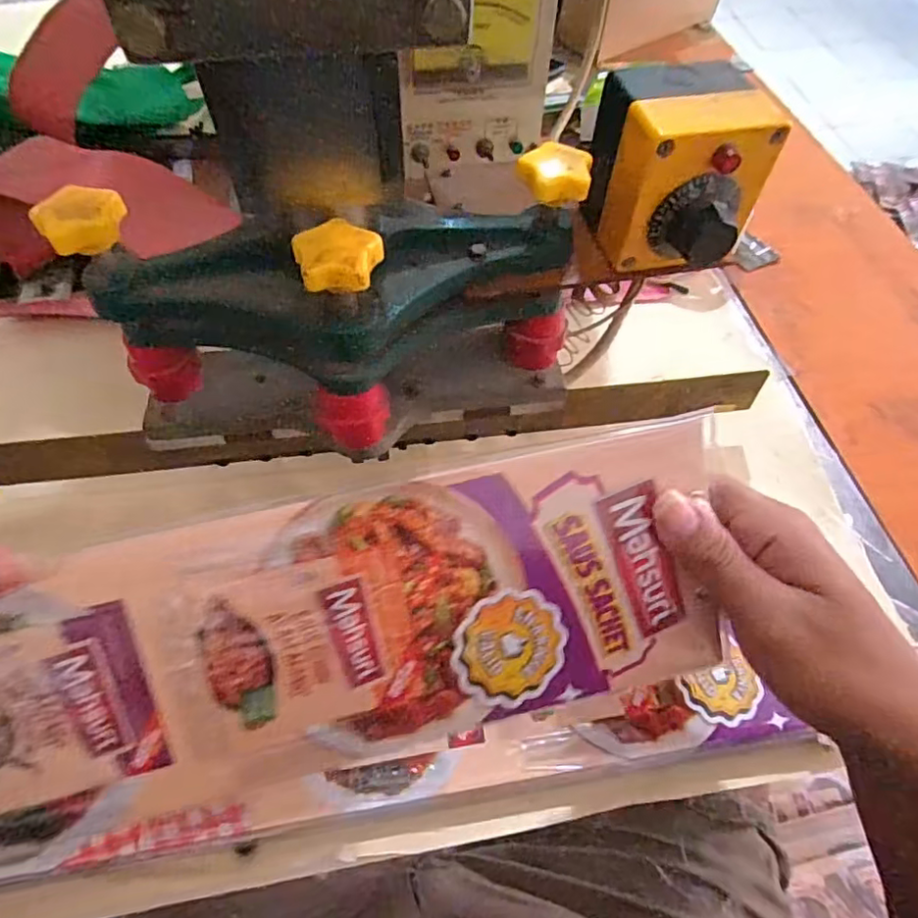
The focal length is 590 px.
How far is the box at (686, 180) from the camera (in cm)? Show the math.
Edges: (689, 62), (688, 269)
Physical size ≈ 10.6 cm
Size in pixels = √((689 − 688)² + (269 − 62)²) = 207 px
Depth = focal length × physical size / size in pixels = 590 × 10.6 / 207 = 30.2 cm
